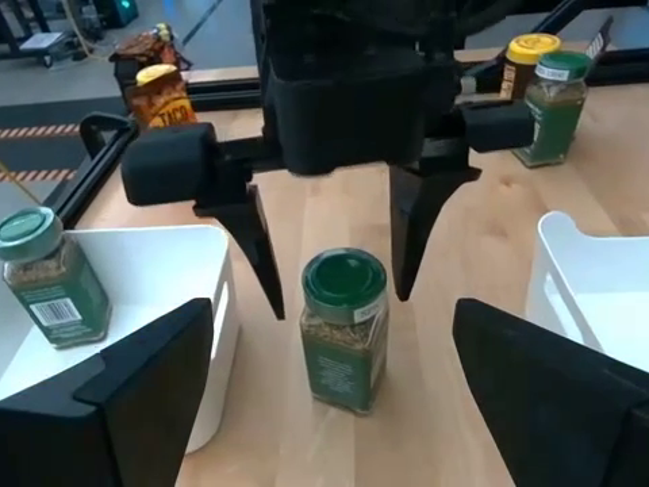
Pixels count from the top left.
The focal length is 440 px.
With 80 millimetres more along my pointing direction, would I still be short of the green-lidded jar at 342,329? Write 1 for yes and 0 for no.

1

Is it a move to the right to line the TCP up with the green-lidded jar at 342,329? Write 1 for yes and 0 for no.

1

